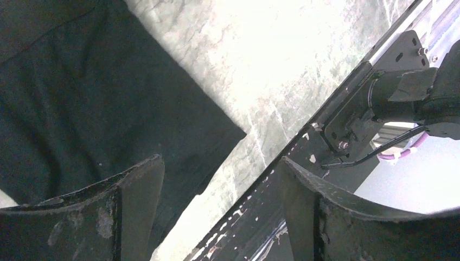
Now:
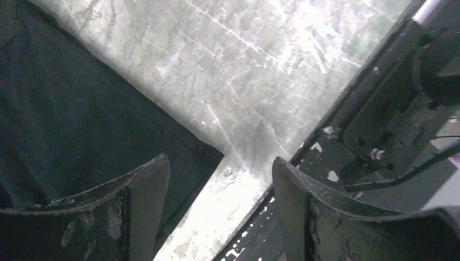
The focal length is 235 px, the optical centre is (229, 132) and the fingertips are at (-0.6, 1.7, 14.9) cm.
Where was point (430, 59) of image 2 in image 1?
[379, 88]
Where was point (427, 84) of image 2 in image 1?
[374, 103]
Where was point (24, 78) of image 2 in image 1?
[90, 49]
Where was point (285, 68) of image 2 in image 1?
[295, 76]
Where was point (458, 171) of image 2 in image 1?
[380, 163]
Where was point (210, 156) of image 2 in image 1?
[235, 134]
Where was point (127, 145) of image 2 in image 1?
[172, 119]
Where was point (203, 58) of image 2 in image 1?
[244, 55]
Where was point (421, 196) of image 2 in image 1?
[361, 176]
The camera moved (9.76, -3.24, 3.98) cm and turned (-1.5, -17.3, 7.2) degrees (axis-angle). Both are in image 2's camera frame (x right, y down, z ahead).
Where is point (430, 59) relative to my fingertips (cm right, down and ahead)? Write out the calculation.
Same point in image 1: (379, 88)
Lens distortion: small
Corrected for the turn = (379, 88) rotated by (1.5, 17.3, -7.2) degrees = (499, 38)
Disparity in x = 499 − 430 = 69 px
Pixels from centre = 499 − 229 = 270 px
Depth = (focal length × move right − pixels from centre × move ahead) / disparity = (235 × 9.76 − 270 × 3.98) / 69 = (2293.6 − 1074.6) / 69 = 1219 / 69 = 17.7 cm
Right of the camera ≈ 15.4 cm
Down from the camera ≈ -5.5 cm
Offset = (right, down, depth) − fingertips = (15.4, -5.5, 17.7) − (-0.6, 1.7, 14.9) = (16.0, -7.2, 2.8) cm
If I closed now, would that point be between the fingertips? no
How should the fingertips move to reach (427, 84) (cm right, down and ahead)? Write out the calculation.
Same point in image 1: (374, 103)
Lens distortion: small
Corrected for the turn = (374, 103) rotated by (1.5, 17.3, -7.2) degrees = (493, 59)
Disparity in x = 493 − 427 = 66 px
Pixels from centre = 493 − 229 = 264 px
Depth = (focal length × move right − pixels from centre × move ahead) / disparity = (235 × 9.76 − 264 × 3.98) / 66 = (2293.6 − 1050.72) / 66 = 1242.88 / 66 = 18.8 cm
Right of the camera ≈ 16.1 cm
Down from the camera ≈ -3.8 cm
Offset = (right, down, depth) − fingertips = (16.1, -3.8, 18.8) − (-0.6, 1.7, 14.9) = (16.7, -5.5, 3.9) cm
If I closed now, would that point be between the fingertips? no
